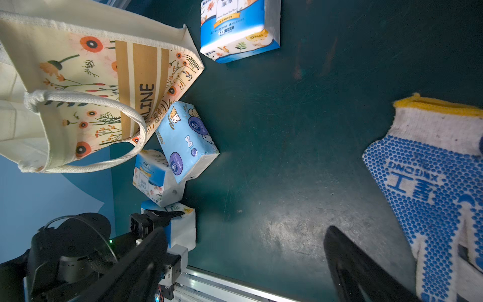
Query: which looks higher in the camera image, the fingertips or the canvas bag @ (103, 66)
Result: The canvas bag @ (103, 66).
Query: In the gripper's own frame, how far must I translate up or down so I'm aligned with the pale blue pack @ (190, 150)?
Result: Down: 7.3 cm.
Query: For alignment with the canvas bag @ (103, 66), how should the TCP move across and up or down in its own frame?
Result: Left: 23.9 cm and up: 6.9 cm.
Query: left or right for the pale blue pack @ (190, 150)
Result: Left.
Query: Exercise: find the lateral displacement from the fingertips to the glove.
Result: Right: 20.0 cm.
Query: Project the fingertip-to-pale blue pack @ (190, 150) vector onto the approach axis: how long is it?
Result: 23.3 cm.
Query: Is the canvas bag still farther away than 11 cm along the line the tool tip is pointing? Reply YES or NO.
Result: YES.
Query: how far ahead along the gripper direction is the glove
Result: 9.6 cm.
